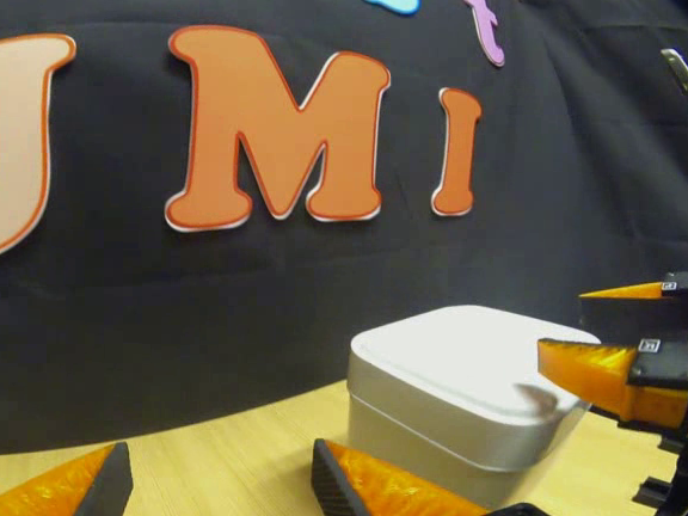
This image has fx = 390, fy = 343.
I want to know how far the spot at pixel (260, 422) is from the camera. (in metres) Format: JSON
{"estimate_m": 0.598}
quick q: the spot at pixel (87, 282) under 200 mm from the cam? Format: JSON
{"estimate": false}
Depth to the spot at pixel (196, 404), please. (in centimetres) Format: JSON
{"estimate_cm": 52.8}
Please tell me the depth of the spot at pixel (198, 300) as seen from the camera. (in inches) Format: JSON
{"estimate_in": 18.6}
